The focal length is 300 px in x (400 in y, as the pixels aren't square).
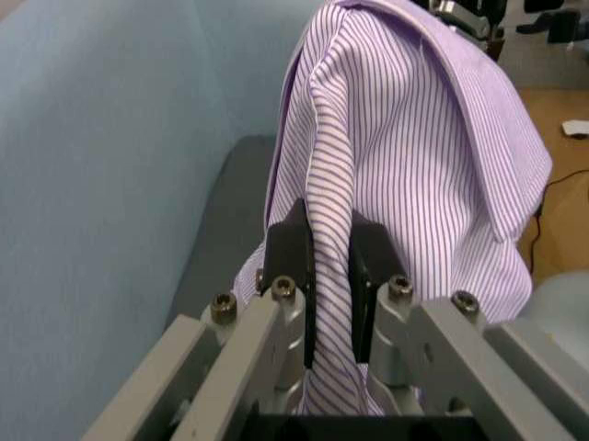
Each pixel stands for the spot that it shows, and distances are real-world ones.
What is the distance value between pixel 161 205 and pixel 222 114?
26.5cm

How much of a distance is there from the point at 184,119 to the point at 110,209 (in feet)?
0.744

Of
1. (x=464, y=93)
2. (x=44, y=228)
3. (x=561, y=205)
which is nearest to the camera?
(x=464, y=93)

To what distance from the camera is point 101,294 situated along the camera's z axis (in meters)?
0.432

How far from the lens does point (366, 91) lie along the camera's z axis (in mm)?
130

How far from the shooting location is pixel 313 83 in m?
0.128

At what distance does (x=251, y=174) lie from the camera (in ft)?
2.324

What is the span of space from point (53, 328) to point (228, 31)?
1.668 feet

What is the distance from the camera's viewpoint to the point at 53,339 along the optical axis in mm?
369

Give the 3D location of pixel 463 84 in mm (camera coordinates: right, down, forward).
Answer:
(73, -45, 126)

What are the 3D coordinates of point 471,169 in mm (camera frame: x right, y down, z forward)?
(80, -18, 132)

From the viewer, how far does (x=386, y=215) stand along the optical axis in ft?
0.437

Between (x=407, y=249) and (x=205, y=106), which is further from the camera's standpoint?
(x=205, y=106)

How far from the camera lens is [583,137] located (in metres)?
1.188

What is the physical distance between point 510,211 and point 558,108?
5.284 feet

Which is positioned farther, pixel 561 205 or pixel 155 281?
pixel 561 205

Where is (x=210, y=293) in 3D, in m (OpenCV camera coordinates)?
(-0.155, 0.101, 0.570)

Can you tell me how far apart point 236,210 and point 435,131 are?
55.8cm

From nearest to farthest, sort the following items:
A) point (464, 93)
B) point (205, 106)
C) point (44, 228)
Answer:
1. point (464, 93)
2. point (44, 228)
3. point (205, 106)

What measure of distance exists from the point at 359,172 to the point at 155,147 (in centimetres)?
48.9

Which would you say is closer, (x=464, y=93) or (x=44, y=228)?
(x=464, y=93)

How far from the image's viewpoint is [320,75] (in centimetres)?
12.8

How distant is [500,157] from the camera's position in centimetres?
12.7
